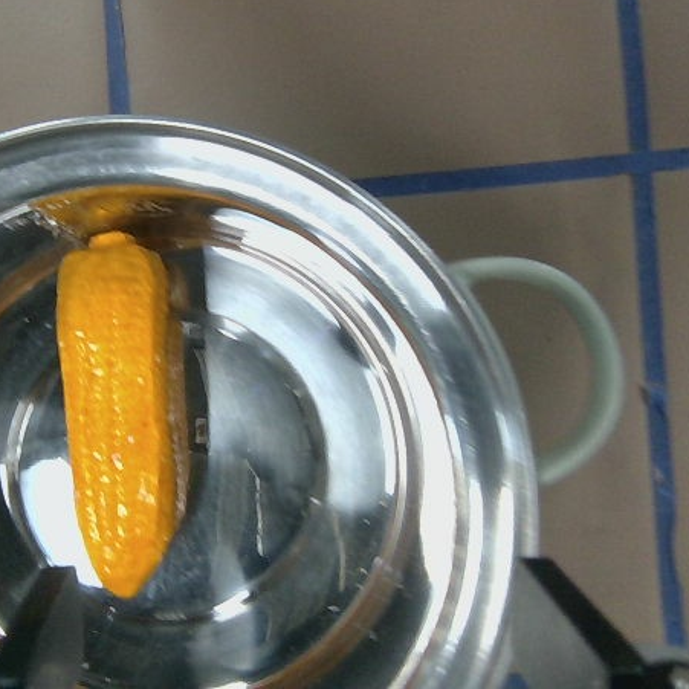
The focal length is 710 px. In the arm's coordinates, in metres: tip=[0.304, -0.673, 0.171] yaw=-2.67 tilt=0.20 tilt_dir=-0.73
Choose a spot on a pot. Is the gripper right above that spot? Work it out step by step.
Pot: at (362, 512)
Going straight down, the gripper lands at: (293, 491)
Gap right in the image ≈ 0.027 m
Gap up in the image ≈ -0.006 m
Image right, in the arm's axes = (cos(yaw), sin(yaw)) = (cos(-2.67), sin(-2.67)) = (-0.891, -0.454)
Image up, in the arm's axes = (-sin(yaw), cos(yaw)) = (0.454, -0.891)
Move = gap right * image right + gap up * image up = 0.027 * (-0.891, -0.454) + (-0.006) * (0.454, -0.891) = (-0.027, -0.007) m
Target = tip + move = (0.304, -0.673) + (-0.027, -0.007) = (0.277, -0.680) m
Length of the move = sqrt((-0.027)^2 + (-0.007)^2) = 0.028 m
Lined up (within 0.02 m)? 0.028 >= 0.02, so no
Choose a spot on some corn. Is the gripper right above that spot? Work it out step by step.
Corn: at (110, 300)
Going straight down, the gripper lands at: (293, 491)
Gap right in the image ≈ -0.063 m
Gap up in the image ≈ 0.075 m
Image right, in the arm's axes = (cos(yaw), sin(yaw)) = (cos(-2.67), sin(-2.67)) = (-0.891, -0.454)
Image up, in the arm's axes = (-sin(yaw), cos(yaw)) = (0.454, -0.891)
Move = gap right * image right + gap up * image up = -0.063 * (-0.891, -0.454) + 0.075 * (0.454, -0.891) = (0.090, -0.038) m
Target = tip + move = (0.304, -0.673) + (0.090, -0.038) = (0.394, -0.711) m
Length of the move = sqrt(0.090^2 + (-0.038)^2) = 0.098 m
Lined up (within 0.02 m)? 0.098 >= 0.02, so no
